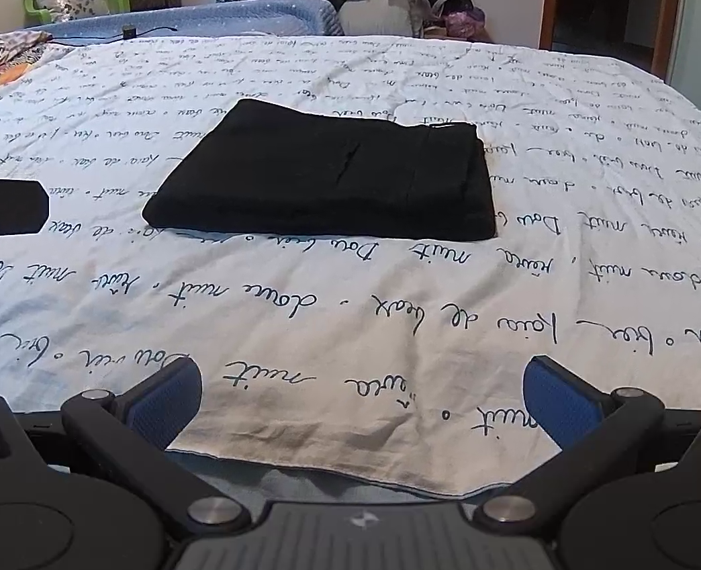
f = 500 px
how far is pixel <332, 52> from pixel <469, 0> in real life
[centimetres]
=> About 187.6 centimetres.
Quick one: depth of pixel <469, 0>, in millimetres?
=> About 2234 millimetres.
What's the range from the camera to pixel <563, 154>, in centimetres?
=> About 46.6 centimetres.
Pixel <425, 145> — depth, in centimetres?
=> About 43.1 centimetres.
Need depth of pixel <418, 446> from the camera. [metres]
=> About 0.217 metres.
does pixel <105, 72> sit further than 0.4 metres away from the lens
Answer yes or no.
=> Yes.
